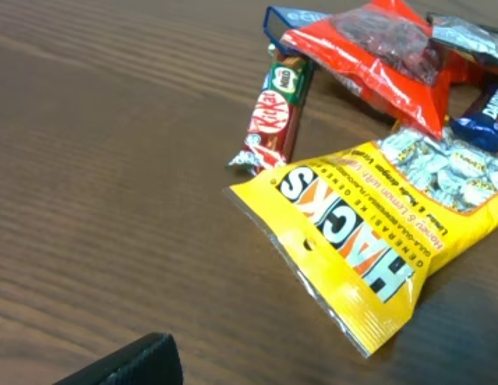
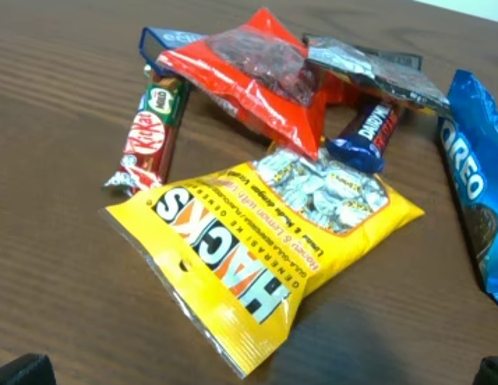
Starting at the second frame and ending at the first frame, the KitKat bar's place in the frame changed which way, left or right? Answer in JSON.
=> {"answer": "right"}
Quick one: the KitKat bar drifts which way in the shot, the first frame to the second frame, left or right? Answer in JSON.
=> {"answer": "left"}
